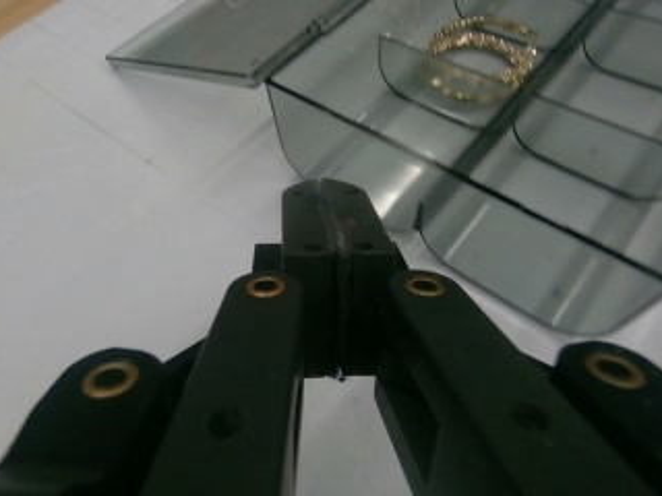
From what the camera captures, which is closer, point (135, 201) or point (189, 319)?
point (189, 319)

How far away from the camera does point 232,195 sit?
0.174 meters

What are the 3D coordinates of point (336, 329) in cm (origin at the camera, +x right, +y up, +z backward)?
(0.1, -1.7, -9.1)

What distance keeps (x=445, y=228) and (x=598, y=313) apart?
0.171 feet

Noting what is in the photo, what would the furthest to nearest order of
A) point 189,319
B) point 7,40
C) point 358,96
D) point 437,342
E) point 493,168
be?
1. point 7,40
2. point 358,96
3. point 493,168
4. point 189,319
5. point 437,342

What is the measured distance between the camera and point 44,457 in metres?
0.047

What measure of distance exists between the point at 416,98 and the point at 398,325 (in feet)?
0.464

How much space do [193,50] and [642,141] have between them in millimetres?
202

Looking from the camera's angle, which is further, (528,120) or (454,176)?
(528,120)

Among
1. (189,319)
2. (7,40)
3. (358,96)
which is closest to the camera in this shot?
(189,319)

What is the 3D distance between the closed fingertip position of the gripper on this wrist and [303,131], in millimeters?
54

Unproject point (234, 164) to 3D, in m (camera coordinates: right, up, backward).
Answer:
(-0.040, 0.034, -0.183)

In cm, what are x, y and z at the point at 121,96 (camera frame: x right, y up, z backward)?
(-10.2, 7.4, -21.0)

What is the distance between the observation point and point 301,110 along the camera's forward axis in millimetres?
139

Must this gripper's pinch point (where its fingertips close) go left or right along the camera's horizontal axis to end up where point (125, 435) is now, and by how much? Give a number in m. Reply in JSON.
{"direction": "left", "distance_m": 0.021}

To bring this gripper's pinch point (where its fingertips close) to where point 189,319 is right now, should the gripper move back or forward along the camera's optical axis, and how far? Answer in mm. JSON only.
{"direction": "forward", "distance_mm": 40}

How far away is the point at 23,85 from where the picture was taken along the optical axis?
21.9 centimetres

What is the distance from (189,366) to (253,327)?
0.013 metres

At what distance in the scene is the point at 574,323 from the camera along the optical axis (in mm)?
141

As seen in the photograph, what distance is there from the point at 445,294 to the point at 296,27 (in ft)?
0.643

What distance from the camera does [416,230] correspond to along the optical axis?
151 millimetres

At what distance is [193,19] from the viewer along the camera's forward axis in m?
0.239

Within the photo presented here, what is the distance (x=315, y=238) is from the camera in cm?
9.3

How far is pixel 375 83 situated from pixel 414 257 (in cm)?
8.3

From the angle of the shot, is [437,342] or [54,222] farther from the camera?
[54,222]

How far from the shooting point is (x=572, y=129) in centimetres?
18.1

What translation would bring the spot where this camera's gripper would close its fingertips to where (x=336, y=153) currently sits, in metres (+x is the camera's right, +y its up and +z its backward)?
(0.005, 0.026, -0.039)
